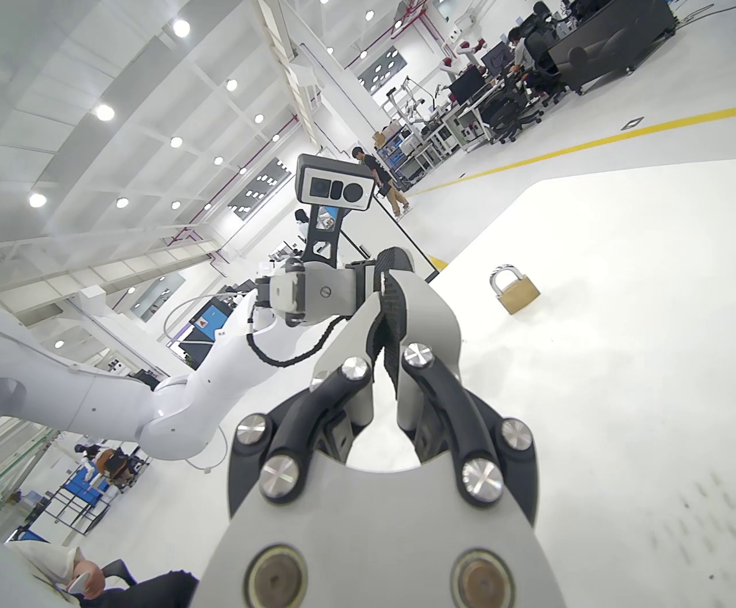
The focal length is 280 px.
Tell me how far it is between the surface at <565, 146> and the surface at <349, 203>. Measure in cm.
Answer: 285.2
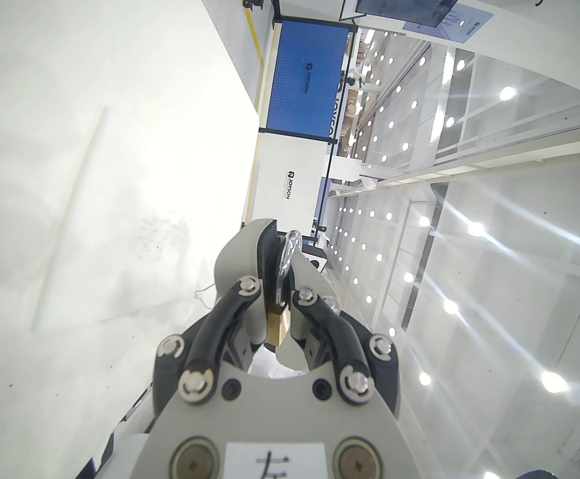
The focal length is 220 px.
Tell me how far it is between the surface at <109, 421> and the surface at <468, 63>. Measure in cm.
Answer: 705.6
